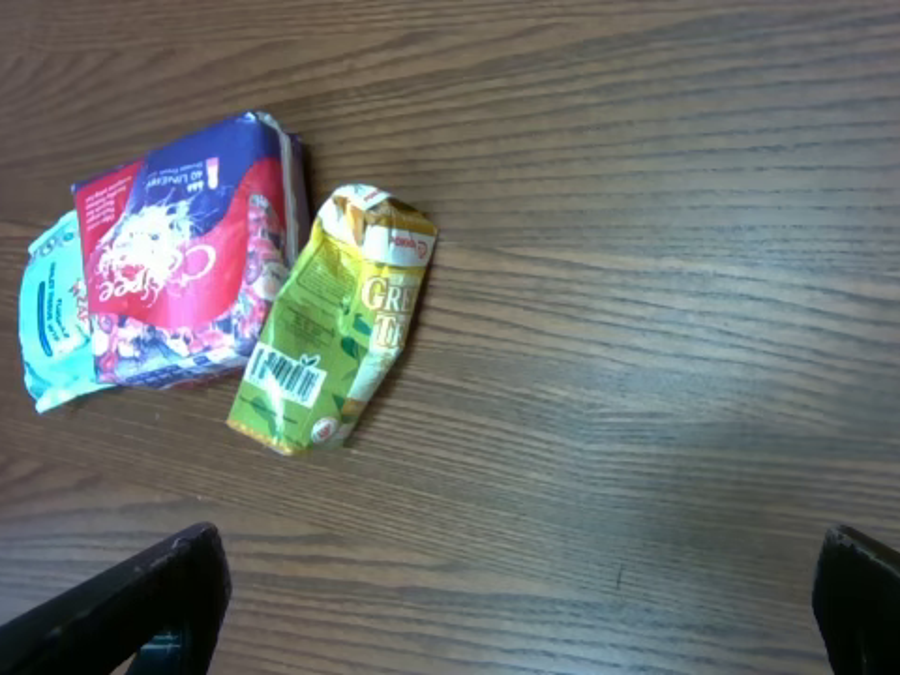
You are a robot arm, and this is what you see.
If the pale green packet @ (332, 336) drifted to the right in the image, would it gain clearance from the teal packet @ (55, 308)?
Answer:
Yes.
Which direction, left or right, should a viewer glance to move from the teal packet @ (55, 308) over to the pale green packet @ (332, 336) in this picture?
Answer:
Right.
